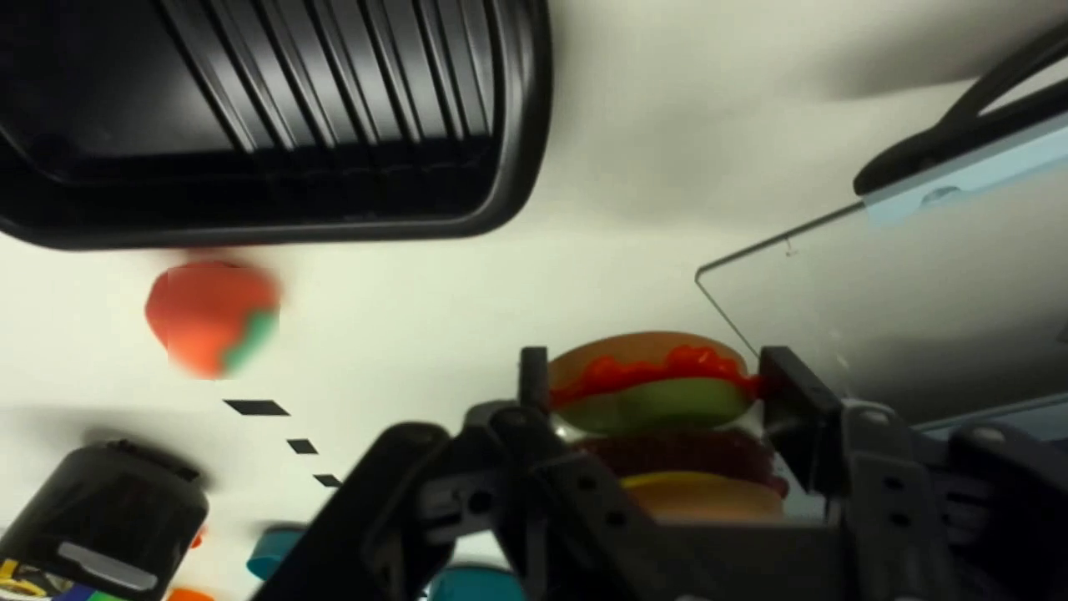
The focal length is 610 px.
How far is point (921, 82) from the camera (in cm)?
19.2
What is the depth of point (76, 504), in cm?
43.2
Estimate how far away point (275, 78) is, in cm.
22.3
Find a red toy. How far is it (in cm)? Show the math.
Location: (212, 310)
Edges: (168, 355), (251, 263)
Apparent span = sqrt((251 - 168)^2 + (355 - 263)^2) = 124 px
Physical span: about 5.5 cm
Depth = focal length * physical span / apparent span = 610 * 5.5 / 124 = 27.1 cm
